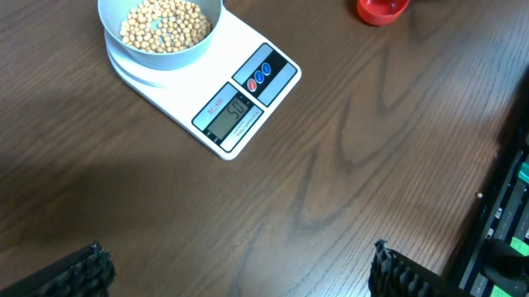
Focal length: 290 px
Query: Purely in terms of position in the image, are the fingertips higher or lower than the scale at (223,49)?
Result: lower
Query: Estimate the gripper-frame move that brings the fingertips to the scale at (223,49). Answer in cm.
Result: 2.5cm left; 3.9cm up; 30.2cm forward
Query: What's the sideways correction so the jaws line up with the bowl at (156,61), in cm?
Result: 8.7cm left
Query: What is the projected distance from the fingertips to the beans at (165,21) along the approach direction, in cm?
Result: 28.8cm
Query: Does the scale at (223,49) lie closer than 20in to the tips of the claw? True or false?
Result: true
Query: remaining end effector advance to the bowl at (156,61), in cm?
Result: 23.6cm
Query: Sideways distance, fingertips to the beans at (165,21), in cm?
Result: 8.7cm left
